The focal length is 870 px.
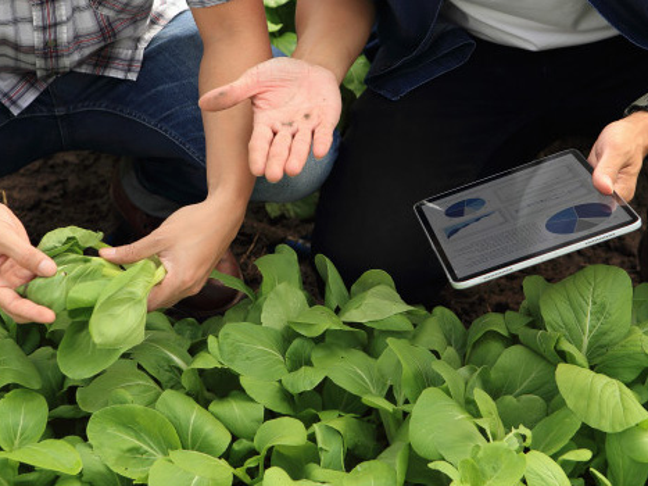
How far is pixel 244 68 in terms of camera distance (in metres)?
1.48

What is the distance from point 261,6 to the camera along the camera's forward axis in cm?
149

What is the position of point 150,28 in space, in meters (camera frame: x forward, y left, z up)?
(1.69, 0.33, 0.41)

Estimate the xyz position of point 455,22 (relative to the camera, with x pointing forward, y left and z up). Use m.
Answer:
(1.67, -0.25, 0.42)

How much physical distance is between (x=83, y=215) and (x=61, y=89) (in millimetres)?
524

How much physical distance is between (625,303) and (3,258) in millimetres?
941

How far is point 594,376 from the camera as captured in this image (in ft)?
3.86

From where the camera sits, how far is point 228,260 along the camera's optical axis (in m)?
1.81

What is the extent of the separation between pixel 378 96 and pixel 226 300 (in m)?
0.52

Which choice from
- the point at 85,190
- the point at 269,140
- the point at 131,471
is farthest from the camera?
the point at 85,190

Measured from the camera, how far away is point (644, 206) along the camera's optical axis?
206 cm

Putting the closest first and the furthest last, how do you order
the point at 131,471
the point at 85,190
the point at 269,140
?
the point at 131,471 → the point at 269,140 → the point at 85,190

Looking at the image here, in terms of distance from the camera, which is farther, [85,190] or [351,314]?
[85,190]

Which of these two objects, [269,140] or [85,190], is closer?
[269,140]

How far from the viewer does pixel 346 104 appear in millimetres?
2054

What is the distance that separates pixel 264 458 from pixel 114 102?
781 millimetres

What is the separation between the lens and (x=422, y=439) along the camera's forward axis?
114 centimetres

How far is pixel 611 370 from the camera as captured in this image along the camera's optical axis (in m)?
1.29

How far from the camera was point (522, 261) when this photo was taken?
4.37ft

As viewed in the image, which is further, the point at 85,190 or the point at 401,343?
the point at 85,190

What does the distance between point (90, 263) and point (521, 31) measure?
0.88 meters

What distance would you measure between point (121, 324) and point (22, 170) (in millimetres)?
1175

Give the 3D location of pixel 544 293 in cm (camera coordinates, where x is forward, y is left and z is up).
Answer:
(139, -36, -8)
